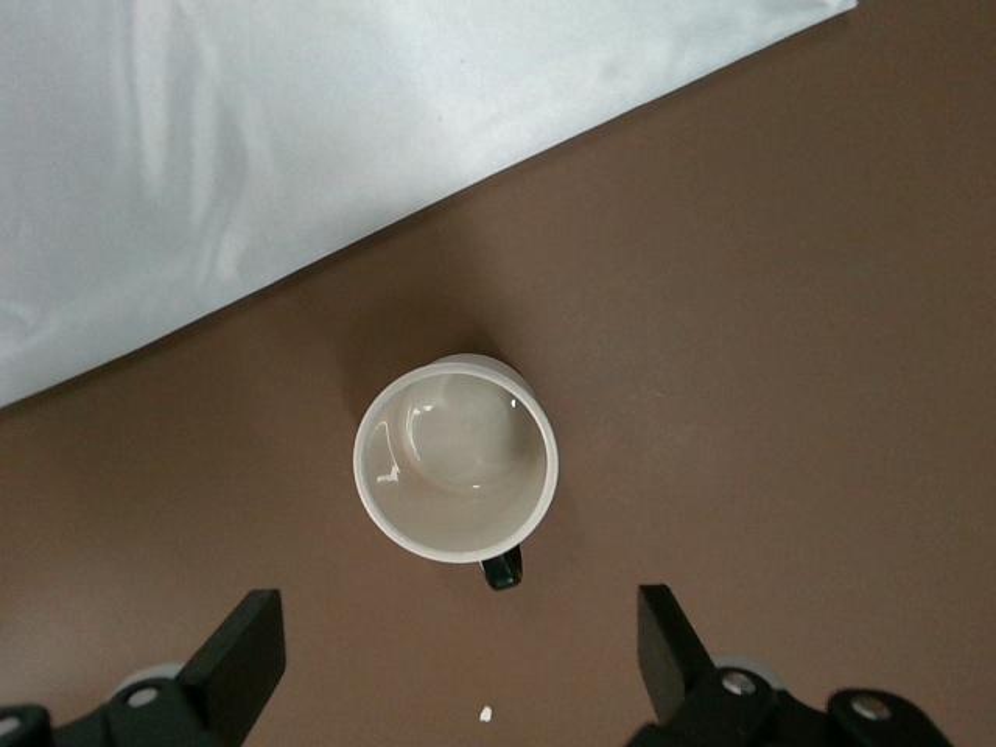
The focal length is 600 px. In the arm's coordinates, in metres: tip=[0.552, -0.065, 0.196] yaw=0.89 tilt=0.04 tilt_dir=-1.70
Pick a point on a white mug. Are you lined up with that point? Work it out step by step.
White mug: pixel (455, 452)
Going straight down, the gripper lands at: (490, 433)
Error right in the picture ≈ -0.021 m
Error up in the picture ≈ -0.011 m
Picture right, in the arm's axes = (cos(yaw), sin(yaw)) = (cos(0.89), sin(0.89)) = (0.629, 0.777)
Picture up, in the arm's axes = (-sin(yaw), cos(yaw)) = (-0.777, 0.629)
Move = error right × picture right + error up × picture up = -0.021 × (0.629, 0.777) + (-0.011) × (-0.777, 0.629) = (-0.005, -0.023) m
Target = tip + move = (0.552, -0.065) + (-0.005, -0.023) = (0.547, -0.088) m
Distance to move = √((-0.005)² + (-0.023)²) = 0.024 m
Lined up (within 0.02 m)? 0.024 ≥ 0.02, so no
